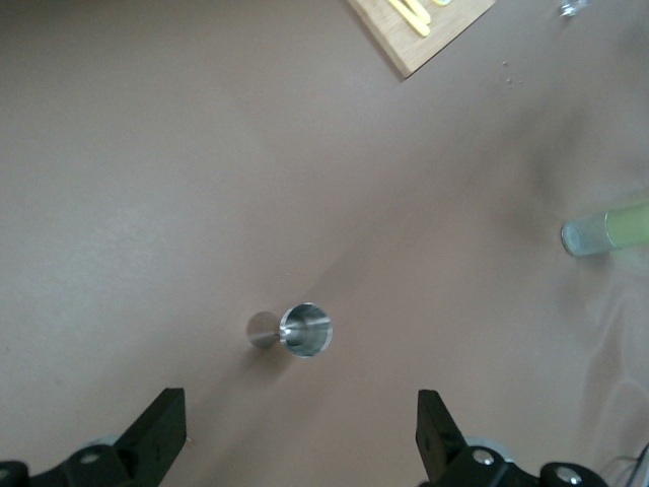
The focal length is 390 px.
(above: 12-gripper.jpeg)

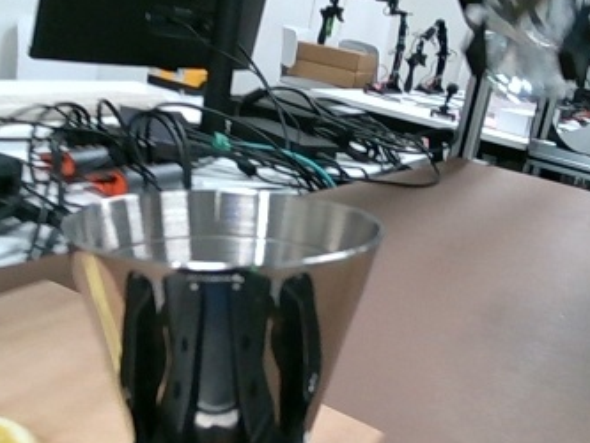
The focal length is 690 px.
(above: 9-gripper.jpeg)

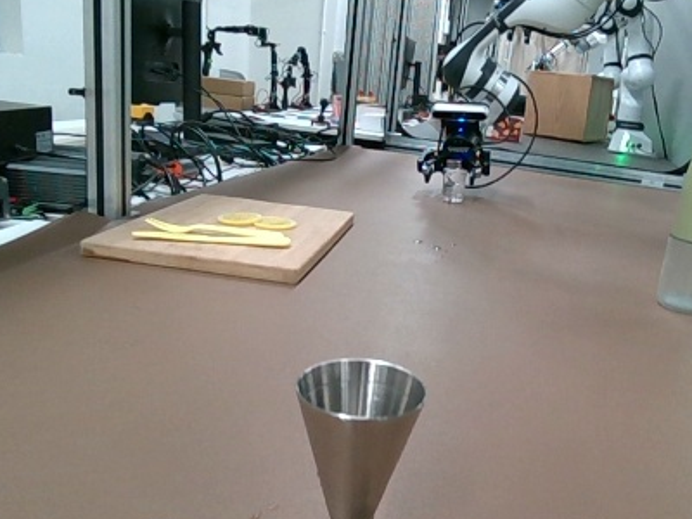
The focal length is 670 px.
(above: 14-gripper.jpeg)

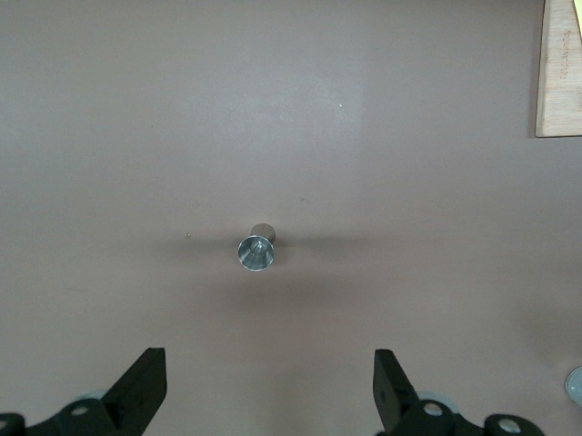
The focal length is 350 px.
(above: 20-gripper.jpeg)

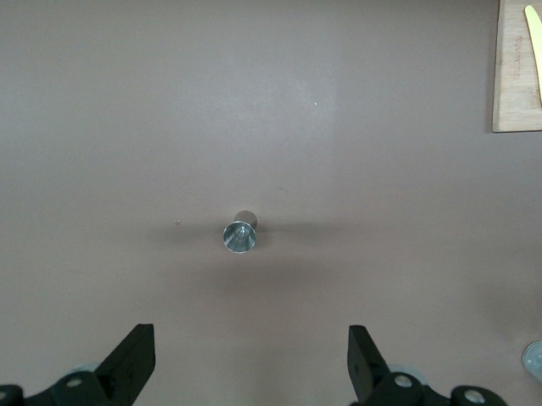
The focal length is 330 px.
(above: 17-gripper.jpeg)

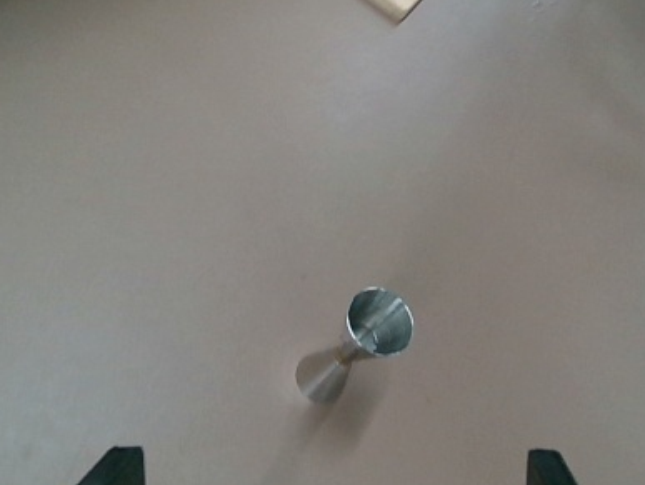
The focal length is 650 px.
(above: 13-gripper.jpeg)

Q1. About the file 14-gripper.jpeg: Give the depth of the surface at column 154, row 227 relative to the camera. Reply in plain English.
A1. The distance from the camera to the surface at column 154, row 227 is 825 millimetres.

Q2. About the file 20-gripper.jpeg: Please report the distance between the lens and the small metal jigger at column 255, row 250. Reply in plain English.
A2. The small metal jigger at column 255, row 250 appears at a camera distance of 477 millimetres.

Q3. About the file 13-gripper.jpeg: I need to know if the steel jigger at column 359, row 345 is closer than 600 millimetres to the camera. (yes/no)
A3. yes

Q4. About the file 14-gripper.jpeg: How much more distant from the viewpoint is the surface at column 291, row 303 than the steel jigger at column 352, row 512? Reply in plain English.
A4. From the viewpoint, the surface at column 291, row 303 is farther than the steel jigger at column 352, row 512 by approximately 420 millimetres.

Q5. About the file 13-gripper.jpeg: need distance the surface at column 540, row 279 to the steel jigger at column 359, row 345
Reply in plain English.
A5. A straight line from the surface at column 540, row 279 to the steel jigger at column 359, row 345 would be 315 millimetres long.

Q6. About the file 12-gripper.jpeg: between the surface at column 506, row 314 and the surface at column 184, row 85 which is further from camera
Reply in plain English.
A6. Between the surface at column 506, row 314 and the surface at column 184, row 85, the greater distance from the camera belongs to the surface at column 506, row 314.

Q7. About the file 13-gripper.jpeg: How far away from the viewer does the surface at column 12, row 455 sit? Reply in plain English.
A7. The surface at column 12, row 455 appears at a camera distance of 420 millimetres.

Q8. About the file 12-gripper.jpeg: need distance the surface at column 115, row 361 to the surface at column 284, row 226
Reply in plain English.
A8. The distance from the surface at column 115, row 361 to the surface at column 284, row 226 is 230 millimetres.

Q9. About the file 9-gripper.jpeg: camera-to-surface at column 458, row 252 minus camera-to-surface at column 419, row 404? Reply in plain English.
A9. From the viewpoint, the surface at column 458, row 252 is farther than the surface at column 419, row 404 by approximately 320 millimetres.

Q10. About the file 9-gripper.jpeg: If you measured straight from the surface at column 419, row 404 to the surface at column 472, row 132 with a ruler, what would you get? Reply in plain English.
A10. The estimated distance from the surface at column 472, row 132 to the surface at column 419, row 404 is 980 millimetres.

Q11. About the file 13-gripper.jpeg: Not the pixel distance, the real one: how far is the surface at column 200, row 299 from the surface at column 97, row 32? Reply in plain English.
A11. Straight-line distance, the surface at column 200, row 299 to the surface at column 97, row 32: 278 millimetres.

